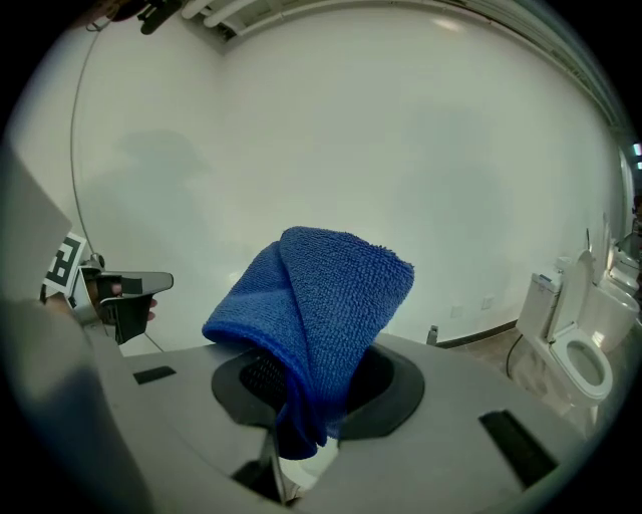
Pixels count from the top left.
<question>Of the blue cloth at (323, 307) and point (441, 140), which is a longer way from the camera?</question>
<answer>point (441, 140)</answer>
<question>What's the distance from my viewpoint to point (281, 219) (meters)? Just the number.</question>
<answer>0.745</answer>
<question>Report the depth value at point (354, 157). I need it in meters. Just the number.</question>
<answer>0.597</answer>
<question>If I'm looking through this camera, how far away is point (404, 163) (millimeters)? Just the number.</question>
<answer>561</answer>
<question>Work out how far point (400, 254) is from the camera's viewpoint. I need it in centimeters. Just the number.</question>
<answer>69.1</answer>
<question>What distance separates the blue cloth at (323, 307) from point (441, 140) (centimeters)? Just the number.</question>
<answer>87.6</answer>
